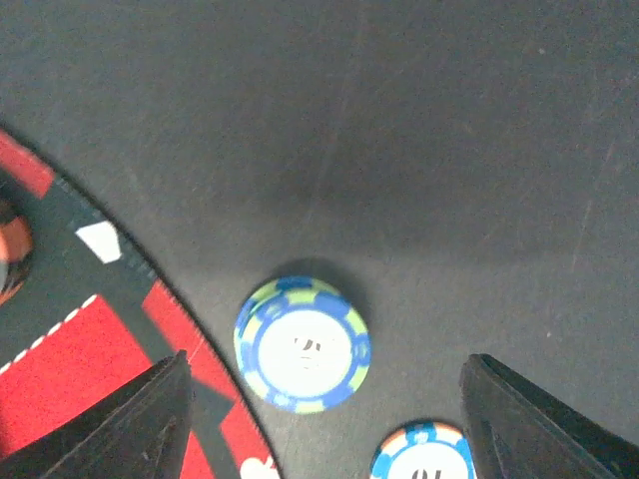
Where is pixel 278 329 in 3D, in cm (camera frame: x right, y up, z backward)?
(-1.1, -2.6, -11.5)

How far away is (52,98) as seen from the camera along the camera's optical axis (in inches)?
4.42

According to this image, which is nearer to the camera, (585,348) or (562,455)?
(562,455)

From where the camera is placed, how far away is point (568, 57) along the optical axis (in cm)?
11.4

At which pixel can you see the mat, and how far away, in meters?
(80, 369), 0.125 meters

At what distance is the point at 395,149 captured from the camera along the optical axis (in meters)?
0.117

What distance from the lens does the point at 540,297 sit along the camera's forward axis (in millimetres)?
127

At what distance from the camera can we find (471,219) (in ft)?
0.399

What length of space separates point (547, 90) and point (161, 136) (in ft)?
0.379

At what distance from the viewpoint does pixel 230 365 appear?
0.128 meters

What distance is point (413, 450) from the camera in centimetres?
13.3

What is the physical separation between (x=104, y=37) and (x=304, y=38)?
5.7 centimetres

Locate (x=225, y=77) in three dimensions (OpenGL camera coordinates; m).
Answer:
(-0.026, 0.047, -0.113)

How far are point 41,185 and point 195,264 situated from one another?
0.050 meters

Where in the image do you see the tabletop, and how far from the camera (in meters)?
(449, 150), 0.118 meters

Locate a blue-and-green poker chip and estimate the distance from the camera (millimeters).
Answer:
[303, 344], 116 millimeters

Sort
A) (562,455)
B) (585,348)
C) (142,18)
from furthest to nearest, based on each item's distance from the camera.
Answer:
(585,348) → (142,18) → (562,455)

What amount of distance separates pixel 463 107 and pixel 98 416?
11.7cm

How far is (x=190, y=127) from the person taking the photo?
11.5cm

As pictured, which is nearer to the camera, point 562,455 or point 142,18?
point 562,455
